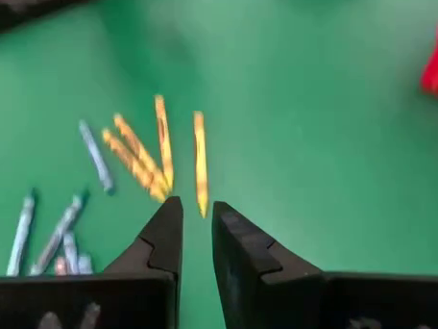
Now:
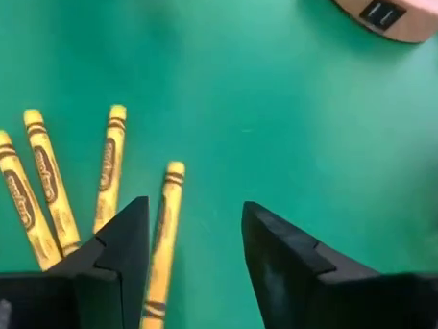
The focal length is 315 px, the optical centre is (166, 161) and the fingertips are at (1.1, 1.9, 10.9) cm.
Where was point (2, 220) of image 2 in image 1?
[119, 170]
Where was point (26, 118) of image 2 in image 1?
[115, 122]
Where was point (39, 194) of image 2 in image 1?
[132, 154]
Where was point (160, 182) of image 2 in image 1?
[192, 126]
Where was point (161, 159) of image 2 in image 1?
[190, 111]
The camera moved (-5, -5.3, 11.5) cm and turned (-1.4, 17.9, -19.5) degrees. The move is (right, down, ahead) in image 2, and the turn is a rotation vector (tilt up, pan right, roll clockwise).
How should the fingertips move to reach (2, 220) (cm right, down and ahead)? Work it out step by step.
Same point in image 1: (119, 170)
Lens distortion: small
Without the rotation = (119, 170) rotated by (1.4, -17.9, 19.5) degrees = (13, 127)
Parallax in y = 127 - 220 = -93 px
Pixels from centre = 127 - 161 = -34 px
Depth = (focal length × move down - pixels from centre × move ahead) / parallax = (315 × (-5.3) - (-34) × 11.5) / (-93) = (-1669.5 - (-391)) / (-93) = -1278.5 / (-93) = 13.7 cm
Right of the camera = (x - centre x) × depth / focal length = (2 - 166) × 13.7 / 315 = -7.1 cm
Down from the camera = (y - centre y) × depth / focal length = (220 - 161) × 13.7 / 315 = 2.6 cm
From the fingertips = (right, down, depth) - fingertips = (-7.1, 2.6, 13.7) - (1.1, 1.9, 10.9) = (-8.2, 0.7, 2.8) cm
Would closing now pinch that exact spot? no
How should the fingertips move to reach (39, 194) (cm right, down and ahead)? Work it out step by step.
Same point in image 1: (132, 154)
Lens distortion: small
Without the rotation = (132, 154) rotated by (1.4, -17.9, 19.5) degrees = (34, 116)
Parallax in y = 116 - 194 = -78 px
Pixels from centre = 116 - 161 = -45 px
Depth = (focal length × move down - pixels from centre × move ahead) / parallax = (315 × (-5.3) - (-45) × 11.5) / (-78) = (-1669.5 - (-517.5)) / (-78) = -1152 / (-78) = 14.8 cm
Right of the camera = (x - centre x) × depth / focal length = (39 - 166) × 14.8 / 315 = -6.0 cm
Down from the camera = (y - centre y) × depth / focal length = (194 - 161) × 14.8 / 315 = 1.6 cm
From the fingertips = (right, down, depth) - fingertips = (-6.0, 1.6, 14.8) - (1.1, 1.9, 10.9) = (-7.1, -0.3, 3.9) cm
Would closing now pinch that exact spot? no
